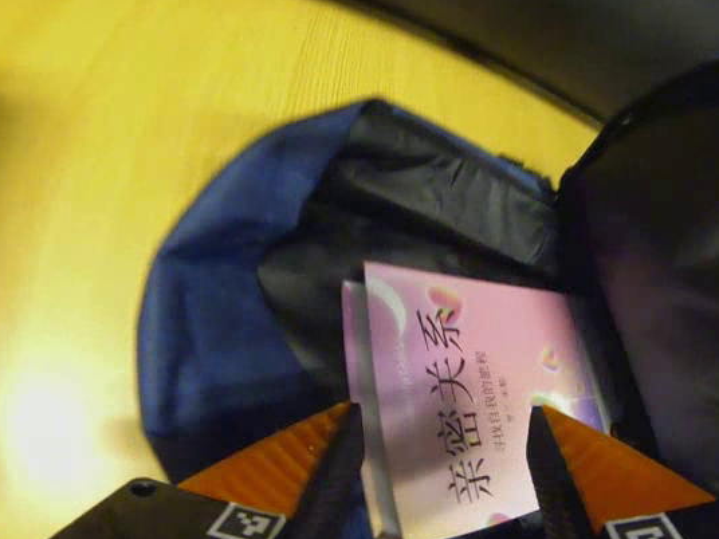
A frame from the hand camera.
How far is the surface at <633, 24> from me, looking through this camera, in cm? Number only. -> 25.3
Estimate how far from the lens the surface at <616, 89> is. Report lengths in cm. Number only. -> 35.7
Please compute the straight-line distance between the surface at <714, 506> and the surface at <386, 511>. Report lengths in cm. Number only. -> 12.6
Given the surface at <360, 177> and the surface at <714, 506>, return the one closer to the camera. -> surface at <714, 506>
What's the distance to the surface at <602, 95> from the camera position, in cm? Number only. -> 37.7
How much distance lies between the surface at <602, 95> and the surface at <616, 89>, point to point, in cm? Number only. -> 2.1
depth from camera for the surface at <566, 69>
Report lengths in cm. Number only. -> 34.4
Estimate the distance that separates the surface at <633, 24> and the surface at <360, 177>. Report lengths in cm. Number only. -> 29.5
